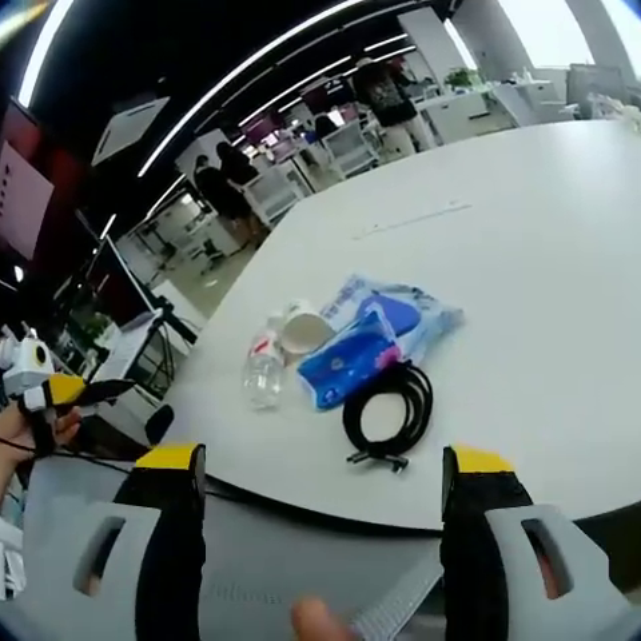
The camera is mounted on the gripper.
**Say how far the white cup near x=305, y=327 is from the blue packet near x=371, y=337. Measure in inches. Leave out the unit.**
4.7

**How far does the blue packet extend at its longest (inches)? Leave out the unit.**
5.5

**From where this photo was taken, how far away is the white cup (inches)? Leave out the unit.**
17.1

